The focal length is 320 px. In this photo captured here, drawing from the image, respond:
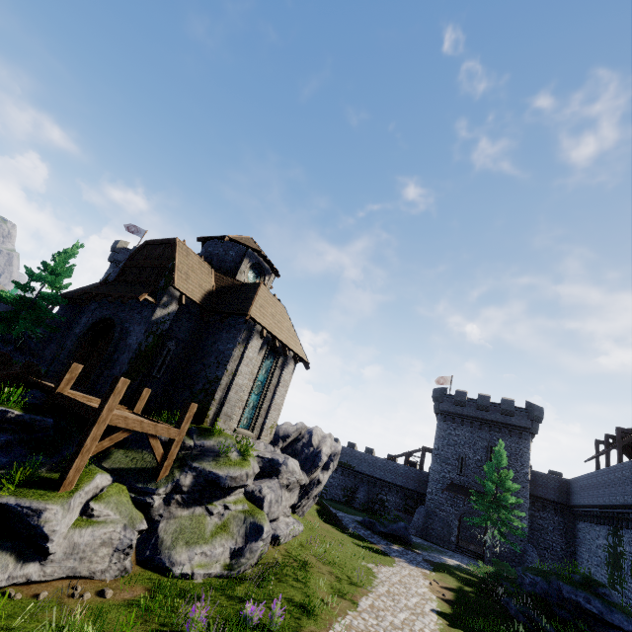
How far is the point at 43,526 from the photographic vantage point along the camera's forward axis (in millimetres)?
7742

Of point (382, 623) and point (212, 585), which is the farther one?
point (382, 623)

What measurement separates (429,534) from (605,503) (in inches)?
702

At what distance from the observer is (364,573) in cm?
1627

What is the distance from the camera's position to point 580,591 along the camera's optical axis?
16422mm

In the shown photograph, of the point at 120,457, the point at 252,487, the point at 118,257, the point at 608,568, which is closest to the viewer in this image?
the point at 120,457

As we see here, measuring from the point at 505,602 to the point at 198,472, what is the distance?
20753 millimetres

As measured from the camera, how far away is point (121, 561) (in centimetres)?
903

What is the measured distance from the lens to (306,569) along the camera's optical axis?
44.0 ft

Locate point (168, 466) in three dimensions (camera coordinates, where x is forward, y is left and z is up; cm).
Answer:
(1134, 530, -540)

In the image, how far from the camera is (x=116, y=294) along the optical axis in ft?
53.0

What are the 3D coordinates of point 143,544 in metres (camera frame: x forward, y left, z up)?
(10.09, 5.50, -7.30)

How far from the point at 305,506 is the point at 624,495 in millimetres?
20371

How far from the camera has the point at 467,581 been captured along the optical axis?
2184 centimetres

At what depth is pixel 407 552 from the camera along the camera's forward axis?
2425 cm

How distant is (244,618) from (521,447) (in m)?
37.1

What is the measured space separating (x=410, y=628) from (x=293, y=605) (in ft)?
16.3

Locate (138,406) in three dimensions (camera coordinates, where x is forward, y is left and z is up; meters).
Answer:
(13.33, 7.48, -3.81)

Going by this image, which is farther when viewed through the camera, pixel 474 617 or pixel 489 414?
pixel 489 414

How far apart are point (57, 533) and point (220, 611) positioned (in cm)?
459

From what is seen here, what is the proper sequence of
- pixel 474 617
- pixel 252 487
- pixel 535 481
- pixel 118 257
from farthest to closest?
pixel 118 257 > pixel 535 481 > pixel 474 617 > pixel 252 487

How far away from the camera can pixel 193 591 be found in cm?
910

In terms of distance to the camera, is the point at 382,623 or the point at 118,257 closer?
the point at 382,623
